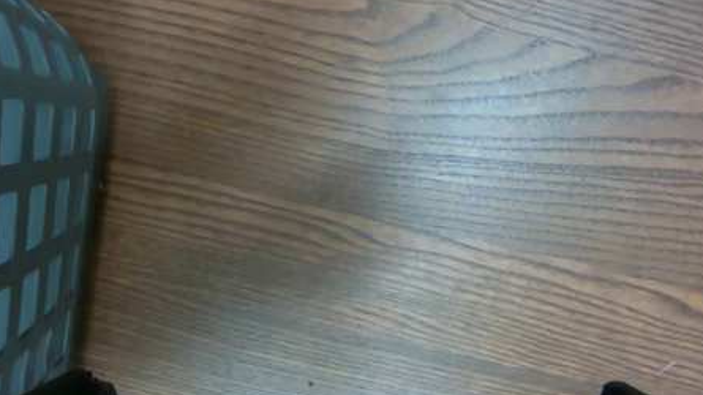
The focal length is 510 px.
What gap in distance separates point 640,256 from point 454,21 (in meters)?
0.18

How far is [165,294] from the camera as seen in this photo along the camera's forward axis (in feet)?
1.01

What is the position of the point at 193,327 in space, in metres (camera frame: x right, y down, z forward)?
(-0.097, 0.080, 0.312)

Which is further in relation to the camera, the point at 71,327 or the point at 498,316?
the point at 498,316

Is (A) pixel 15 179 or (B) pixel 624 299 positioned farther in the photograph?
(B) pixel 624 299

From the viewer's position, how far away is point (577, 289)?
1.022 ft

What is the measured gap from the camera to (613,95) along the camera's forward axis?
29.8cm

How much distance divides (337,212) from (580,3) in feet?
0.59

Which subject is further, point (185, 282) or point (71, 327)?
point (185, 282)

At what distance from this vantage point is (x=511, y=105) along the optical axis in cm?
29.7

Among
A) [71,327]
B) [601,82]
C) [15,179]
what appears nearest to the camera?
[15,179]

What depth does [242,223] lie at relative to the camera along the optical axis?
11.96 inches

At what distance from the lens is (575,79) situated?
296 millimetres

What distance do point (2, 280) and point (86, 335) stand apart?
0.472ft

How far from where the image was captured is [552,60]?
0.967ft

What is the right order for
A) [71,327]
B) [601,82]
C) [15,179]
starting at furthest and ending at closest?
[601,82]
[71,327]
[15,179]

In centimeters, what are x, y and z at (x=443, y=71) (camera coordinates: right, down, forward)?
(5.2, -7.1, 29.5)

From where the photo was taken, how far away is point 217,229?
0.998 ft

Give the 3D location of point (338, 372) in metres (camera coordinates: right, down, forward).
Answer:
(-0.008, 0.109, 0.316)

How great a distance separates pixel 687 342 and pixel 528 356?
0.10 metres

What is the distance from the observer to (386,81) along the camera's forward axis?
0.29 metres

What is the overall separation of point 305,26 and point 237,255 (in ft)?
0.45

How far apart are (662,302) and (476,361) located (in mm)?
121
